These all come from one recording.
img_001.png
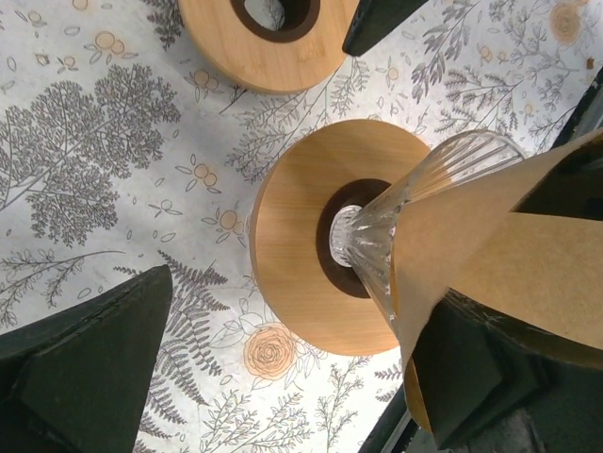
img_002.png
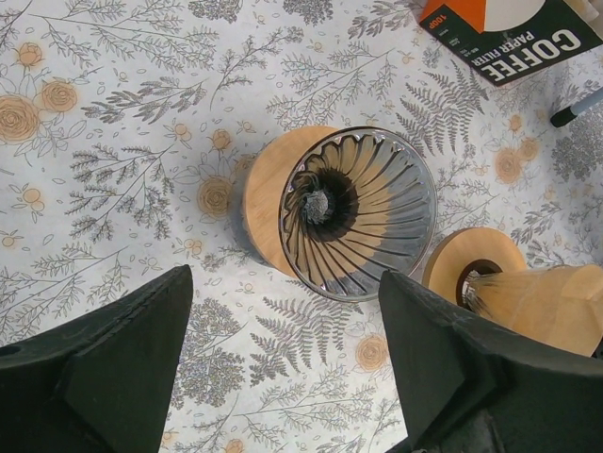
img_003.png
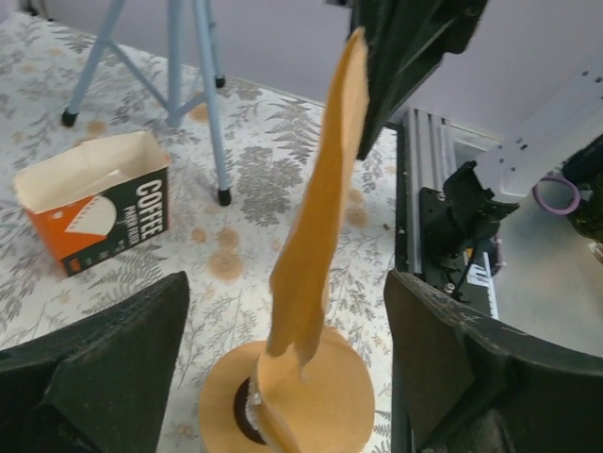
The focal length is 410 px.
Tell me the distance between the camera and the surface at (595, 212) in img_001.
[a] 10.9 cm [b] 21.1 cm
a
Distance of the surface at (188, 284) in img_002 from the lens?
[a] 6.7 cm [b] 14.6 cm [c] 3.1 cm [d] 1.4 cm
b
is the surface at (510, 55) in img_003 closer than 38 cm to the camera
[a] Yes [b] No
b
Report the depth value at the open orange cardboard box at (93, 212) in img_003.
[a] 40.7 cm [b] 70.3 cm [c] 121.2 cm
a
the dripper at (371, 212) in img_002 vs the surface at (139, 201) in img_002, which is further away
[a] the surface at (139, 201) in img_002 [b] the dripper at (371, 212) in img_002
a
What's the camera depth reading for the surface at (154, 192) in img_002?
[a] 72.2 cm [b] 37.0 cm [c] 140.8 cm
b
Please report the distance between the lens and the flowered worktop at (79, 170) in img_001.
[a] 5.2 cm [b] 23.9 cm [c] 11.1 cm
b
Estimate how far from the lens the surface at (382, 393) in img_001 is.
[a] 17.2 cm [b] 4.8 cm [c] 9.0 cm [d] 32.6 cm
d
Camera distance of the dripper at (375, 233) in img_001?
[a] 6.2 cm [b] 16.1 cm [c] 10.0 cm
b
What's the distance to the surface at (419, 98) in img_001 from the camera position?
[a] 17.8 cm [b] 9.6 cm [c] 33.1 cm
c
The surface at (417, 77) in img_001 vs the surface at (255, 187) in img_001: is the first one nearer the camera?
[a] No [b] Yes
a
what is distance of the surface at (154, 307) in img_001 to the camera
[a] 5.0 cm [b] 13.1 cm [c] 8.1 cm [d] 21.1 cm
b
